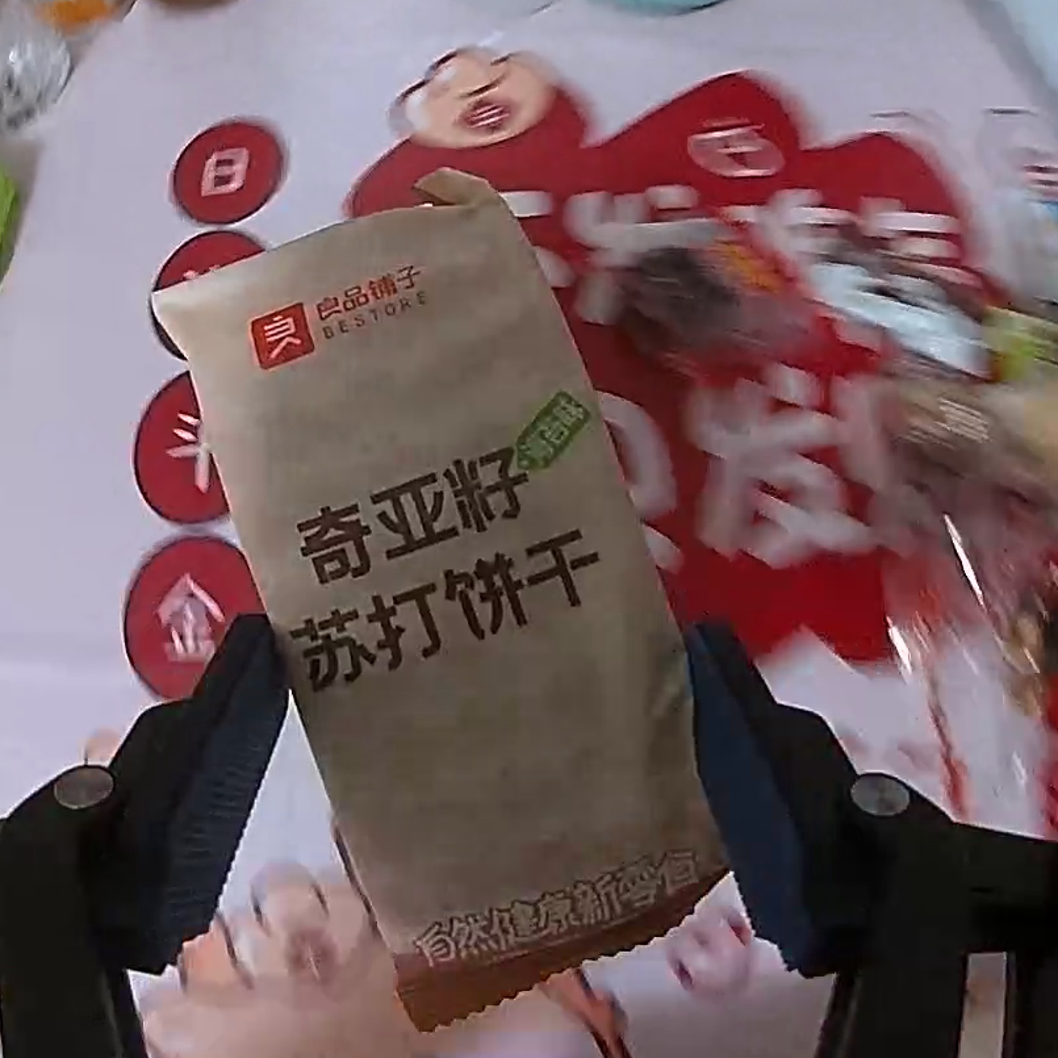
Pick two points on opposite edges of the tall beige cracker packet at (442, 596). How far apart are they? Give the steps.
True size ~ 4.7 cm
Edges: (285, 652), (640, 528)
Apparent size = sqrt((640 - 285)**2 + (652 - 528)**2) = 376 px
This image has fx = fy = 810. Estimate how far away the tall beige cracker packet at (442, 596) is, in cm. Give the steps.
Depth = focal length * true size / apparent size = 810 * 4.7 / 376 = 10.1 cm
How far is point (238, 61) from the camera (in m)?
0.373
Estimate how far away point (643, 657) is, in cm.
9.7
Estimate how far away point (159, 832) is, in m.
0.067
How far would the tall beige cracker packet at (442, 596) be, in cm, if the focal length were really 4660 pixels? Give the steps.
Depth = focal length * true size / apparent size = 4660 * 4.7 / 376 = 58.2 cm
